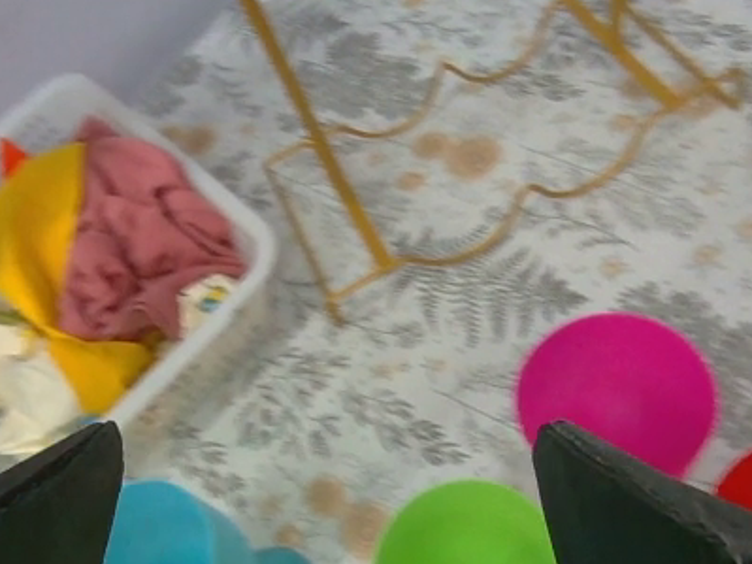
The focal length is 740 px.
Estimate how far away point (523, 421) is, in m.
0.332
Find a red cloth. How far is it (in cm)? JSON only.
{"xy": [151, 234], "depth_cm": 53.4}
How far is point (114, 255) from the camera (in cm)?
52.9
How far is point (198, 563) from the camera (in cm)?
38.9
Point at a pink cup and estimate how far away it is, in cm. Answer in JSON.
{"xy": [621, 376], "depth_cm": 37.0}
